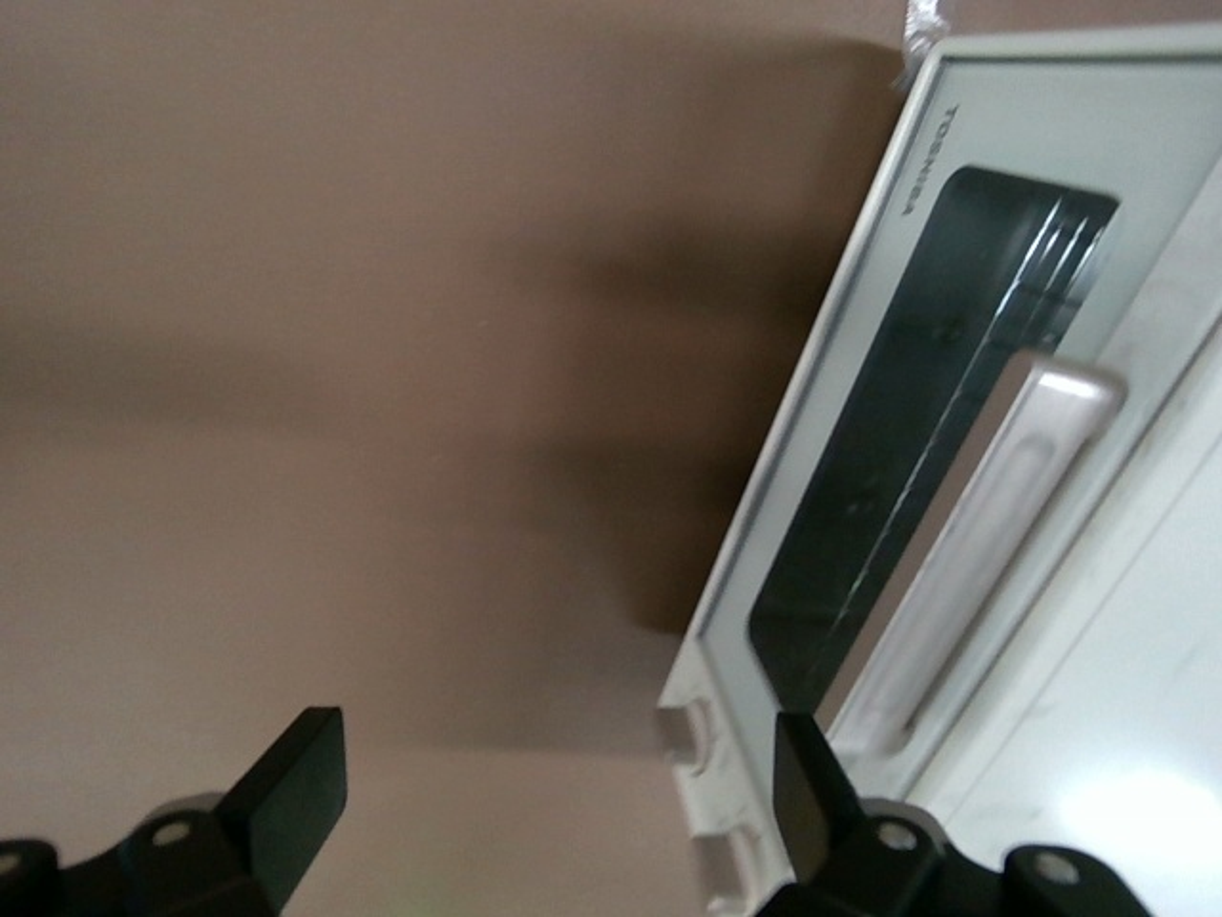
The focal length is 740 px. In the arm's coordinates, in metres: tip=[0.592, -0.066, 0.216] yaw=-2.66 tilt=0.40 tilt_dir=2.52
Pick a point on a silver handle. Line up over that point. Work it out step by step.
Silver handle: at (1045, 405)
Going straight down, the gripper lands at: (507, 360)
Offset right in the image ≈ 0.124 m
Offset up in the image ≈ 0.043 m (as if seen from straight overhead; perspective puts the point's pixel below the landing spot)
Image right, in the arm's axes = (cos(yaw), sin(yaw)) = (cos(-2.66), sin(-2.66)) = (-0.886, -0.463)
Image up, in the arm's axes = (-sin(yaw), cos(yaw)) = (0.463, -0.886)
Move = offset right × image right + offset up × image up = 0.124 × (-0.886, -0.463) + 0.043 × (0.463, -0.886) = (-0.090, -0.096) m
New position = tip + move = (0.592, -0.066) + (-0.090, -0.096) = (0.502, -0.162) m
Distance to move = √((-0.090)² + (-0.096)²) = 0.132 m
Already lined up (within 0.02 m)? 0.132 ≥ 0.02, so no
